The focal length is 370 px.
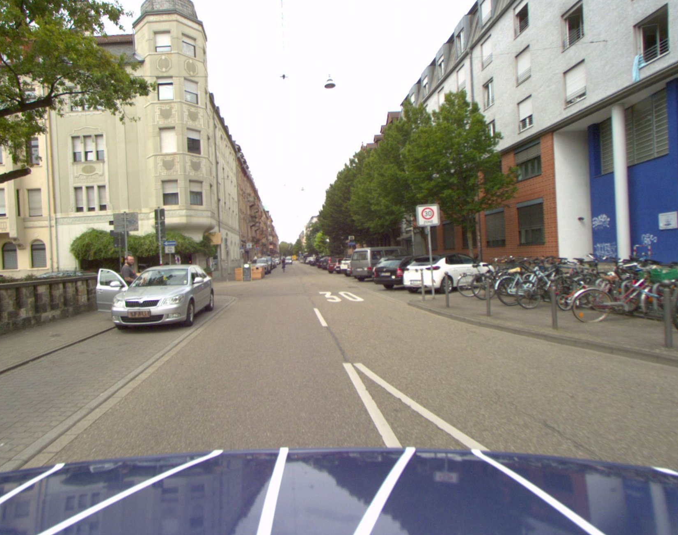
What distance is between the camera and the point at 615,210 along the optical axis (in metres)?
18.9

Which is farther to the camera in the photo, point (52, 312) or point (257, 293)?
point (257, 293)

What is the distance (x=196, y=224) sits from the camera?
2484 cm

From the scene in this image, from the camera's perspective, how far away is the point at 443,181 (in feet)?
68.7

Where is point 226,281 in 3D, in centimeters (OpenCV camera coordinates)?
(-838, 105, 2628)

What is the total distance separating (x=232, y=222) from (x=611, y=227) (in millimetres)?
33400

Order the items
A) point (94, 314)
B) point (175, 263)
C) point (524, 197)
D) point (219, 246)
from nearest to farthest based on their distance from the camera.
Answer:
point (94, 314), point (524, 197), point (175, 263), point (219, 246)

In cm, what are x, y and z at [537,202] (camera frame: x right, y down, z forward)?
(1057, -359, 2237)

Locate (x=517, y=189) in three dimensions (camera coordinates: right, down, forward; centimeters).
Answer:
(897, -409, 2097)

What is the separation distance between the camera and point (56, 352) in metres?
6.28

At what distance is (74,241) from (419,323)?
25015mm

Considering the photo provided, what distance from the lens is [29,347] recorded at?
6.53m

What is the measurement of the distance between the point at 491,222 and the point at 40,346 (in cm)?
2646

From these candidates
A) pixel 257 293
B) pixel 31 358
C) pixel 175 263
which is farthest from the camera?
pixel 175 263

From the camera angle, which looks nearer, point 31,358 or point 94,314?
point 31,358

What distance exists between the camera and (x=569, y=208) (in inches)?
829

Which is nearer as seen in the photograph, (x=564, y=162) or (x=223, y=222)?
(x=564, y=162)

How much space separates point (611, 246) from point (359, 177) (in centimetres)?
2375

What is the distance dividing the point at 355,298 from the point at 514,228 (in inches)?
569

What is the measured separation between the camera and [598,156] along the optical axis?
19995 mm

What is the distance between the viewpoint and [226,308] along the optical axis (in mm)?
12299

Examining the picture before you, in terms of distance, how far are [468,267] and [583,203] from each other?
34.0ft

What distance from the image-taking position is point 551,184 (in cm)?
2122
